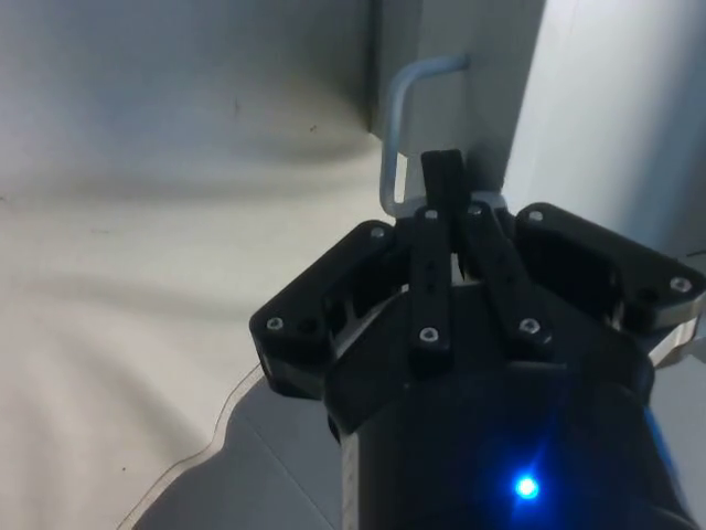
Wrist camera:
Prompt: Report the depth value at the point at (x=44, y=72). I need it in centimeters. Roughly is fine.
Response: The z-distance from the camera to the point at (x=44, y=72) is 38 cm.

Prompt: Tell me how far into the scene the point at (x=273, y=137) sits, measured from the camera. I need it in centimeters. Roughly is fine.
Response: The depth at the point at (x=273, y=137) is 51 cm.

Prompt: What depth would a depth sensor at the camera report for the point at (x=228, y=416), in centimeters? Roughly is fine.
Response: In this image, the depth of the point at (x=228, y=416) is roughly 69 cm.

